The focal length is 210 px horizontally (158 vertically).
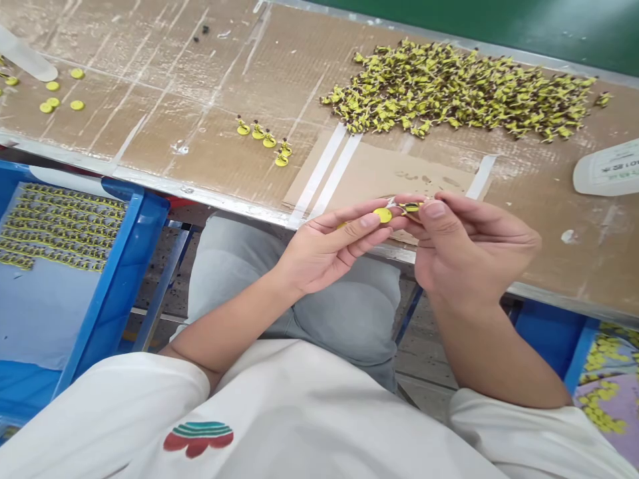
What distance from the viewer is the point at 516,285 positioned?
0.33 metres

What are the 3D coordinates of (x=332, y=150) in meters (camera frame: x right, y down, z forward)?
(0.015, -0.160, 0.290)

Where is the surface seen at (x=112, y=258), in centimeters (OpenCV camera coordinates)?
(-39.8, 4.9, 34.0)

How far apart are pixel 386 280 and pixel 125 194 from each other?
54.5cm

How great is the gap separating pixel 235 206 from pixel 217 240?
0.372ft

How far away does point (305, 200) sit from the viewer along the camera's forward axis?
0.28 m

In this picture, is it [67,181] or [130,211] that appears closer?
[130,211]

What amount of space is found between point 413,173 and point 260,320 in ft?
1.02

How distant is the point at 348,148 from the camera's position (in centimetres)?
29.3

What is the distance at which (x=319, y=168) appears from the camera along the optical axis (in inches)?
11.21

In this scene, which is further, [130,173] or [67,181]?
[67,181]

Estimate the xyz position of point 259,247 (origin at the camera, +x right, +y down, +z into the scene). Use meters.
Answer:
(-0.107, 0.019, 0.353)

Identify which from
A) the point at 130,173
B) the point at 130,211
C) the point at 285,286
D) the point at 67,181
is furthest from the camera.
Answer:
the point at 67,181

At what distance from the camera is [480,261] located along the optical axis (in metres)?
0.17

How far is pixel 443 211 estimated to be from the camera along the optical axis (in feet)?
0.53

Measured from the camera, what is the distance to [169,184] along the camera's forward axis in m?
0.26

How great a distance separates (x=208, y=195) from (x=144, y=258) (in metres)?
0.35

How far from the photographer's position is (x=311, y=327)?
36.5cm

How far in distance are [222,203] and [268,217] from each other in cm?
7.0

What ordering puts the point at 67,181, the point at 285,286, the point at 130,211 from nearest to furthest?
the point at 285,286, the point at 130,211, the point at 67,181

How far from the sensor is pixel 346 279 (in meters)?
0.35

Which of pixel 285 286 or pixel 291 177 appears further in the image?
pixel 291 177

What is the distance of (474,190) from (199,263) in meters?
0.45
